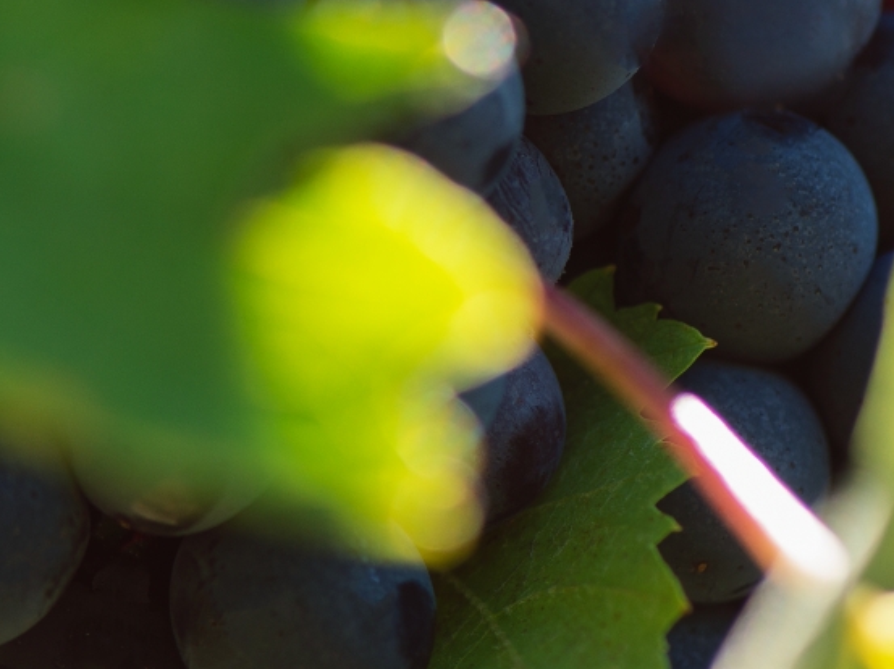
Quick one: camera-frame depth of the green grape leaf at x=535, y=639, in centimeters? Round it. 13 cm.
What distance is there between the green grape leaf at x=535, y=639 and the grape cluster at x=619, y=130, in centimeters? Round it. 3 cm.
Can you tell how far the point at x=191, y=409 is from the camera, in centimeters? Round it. 10 cm.
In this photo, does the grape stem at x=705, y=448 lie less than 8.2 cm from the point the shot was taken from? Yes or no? No.
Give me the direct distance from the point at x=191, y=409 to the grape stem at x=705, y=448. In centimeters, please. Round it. 4 cm.
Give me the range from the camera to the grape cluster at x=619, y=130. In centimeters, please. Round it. 14 cm.
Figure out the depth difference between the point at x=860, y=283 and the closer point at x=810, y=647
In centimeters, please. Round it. 3 cm.
